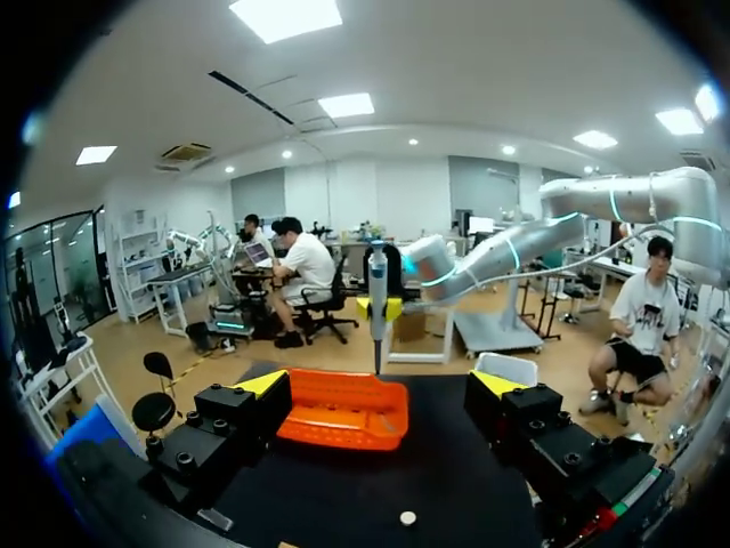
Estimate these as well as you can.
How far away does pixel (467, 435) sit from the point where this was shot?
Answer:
40.2 centimetres or so.
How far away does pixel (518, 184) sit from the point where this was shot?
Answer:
185.7 centimetres or so.
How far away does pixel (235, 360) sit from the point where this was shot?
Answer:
193.5 centimetres or so.
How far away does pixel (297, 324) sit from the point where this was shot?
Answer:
269.7 centimetres or so.
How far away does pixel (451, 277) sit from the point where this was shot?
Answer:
54.6 centimetres or so.
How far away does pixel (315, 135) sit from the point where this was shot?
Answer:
312.3 centimetres or so.
